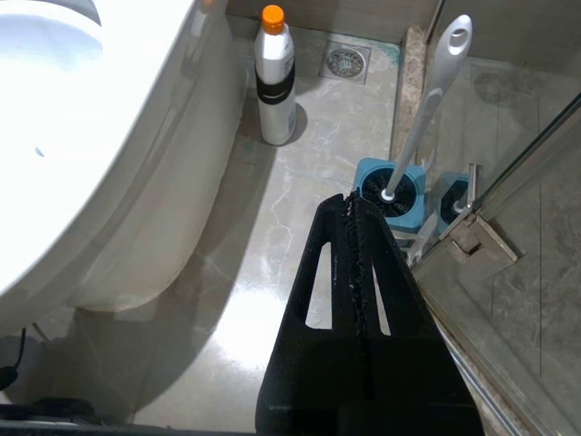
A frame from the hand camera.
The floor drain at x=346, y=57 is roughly 0.10 meters across.
